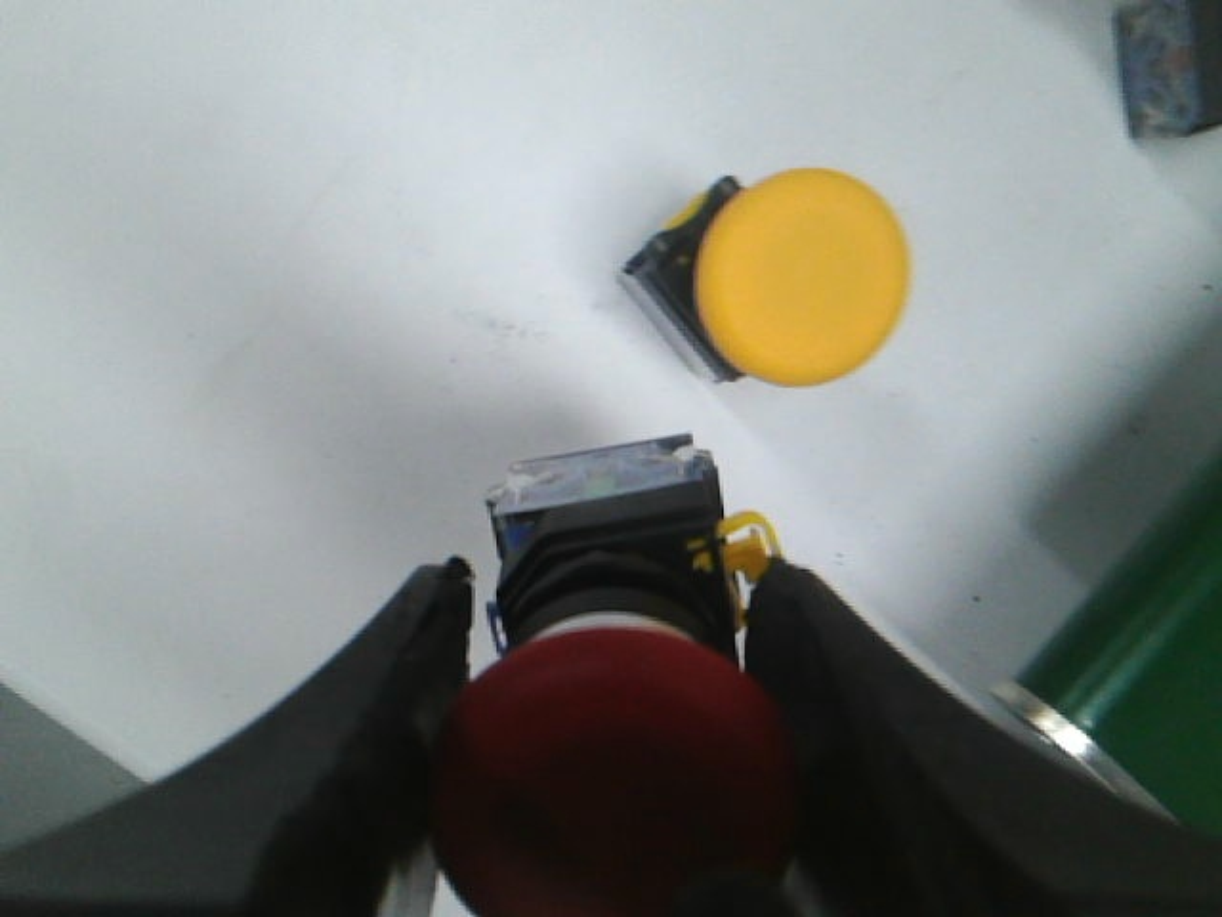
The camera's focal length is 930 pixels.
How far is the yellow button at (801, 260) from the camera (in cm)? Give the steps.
Real size ≈ 3.6 cm
Endpoints: (801, 169), (801, 384)
Apparent size = 384 - 169 = 215 px
Depth = focal length · real size / apparent size = 930 · 3.6 / 215 = 15.6 cm
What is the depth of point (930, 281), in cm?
24.3
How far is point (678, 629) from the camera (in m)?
0.110
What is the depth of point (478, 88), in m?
0.218
